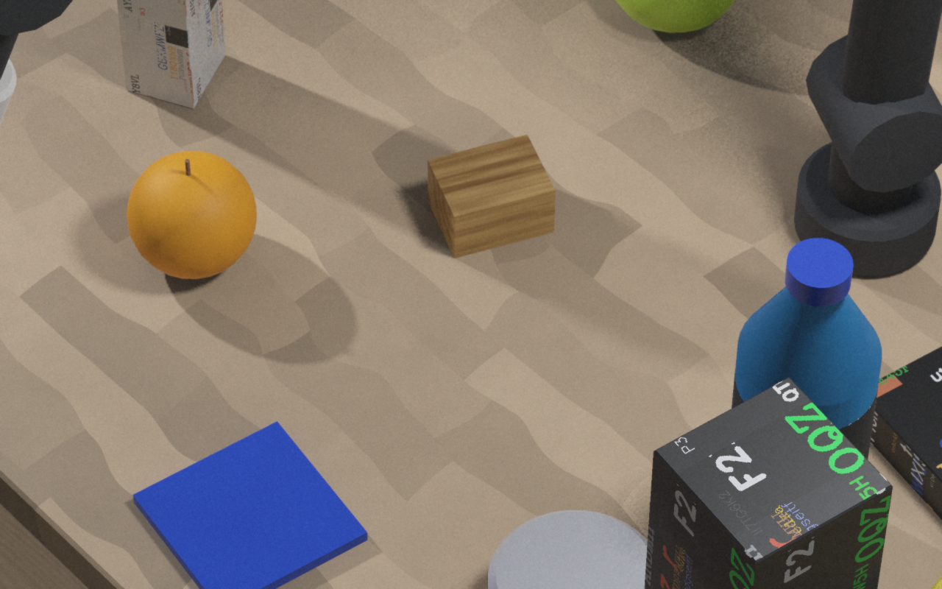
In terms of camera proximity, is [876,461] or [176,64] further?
[176,64]

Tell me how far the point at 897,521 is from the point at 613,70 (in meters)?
0.34

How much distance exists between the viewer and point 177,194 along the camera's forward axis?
5.929ft

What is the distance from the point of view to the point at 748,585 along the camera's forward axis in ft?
4.82

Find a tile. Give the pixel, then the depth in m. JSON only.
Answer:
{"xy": [250, 515], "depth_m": 1.740}

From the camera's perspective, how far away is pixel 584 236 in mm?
1870

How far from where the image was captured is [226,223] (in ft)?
5.94

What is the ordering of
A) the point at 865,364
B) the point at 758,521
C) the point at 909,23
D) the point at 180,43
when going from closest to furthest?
the point at 758,521 → the point at 865,364 → the point at 909,23 → the point at 180,43

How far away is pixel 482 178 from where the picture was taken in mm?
1852

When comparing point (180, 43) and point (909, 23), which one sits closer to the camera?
point (909, 23)

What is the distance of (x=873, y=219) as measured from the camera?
1.83 m

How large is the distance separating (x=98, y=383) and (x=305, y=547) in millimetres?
155

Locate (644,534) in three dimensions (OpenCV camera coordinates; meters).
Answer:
(0.086, 0.119, 1.741)

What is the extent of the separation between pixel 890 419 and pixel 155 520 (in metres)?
0.37

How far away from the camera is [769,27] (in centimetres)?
197.3

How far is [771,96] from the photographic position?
6.357 feet

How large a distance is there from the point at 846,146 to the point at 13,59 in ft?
1.57

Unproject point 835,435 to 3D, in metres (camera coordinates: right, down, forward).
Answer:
(0.155, 0.060, 1.496)
